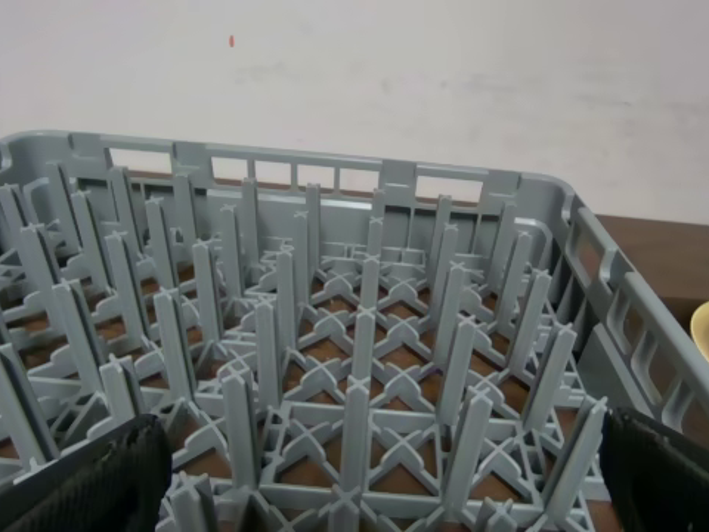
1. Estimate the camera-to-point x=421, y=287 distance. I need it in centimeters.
41.3 cm
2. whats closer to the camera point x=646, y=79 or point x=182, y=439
Point x=182, y=439
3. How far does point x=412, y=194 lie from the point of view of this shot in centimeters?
43.5 cm
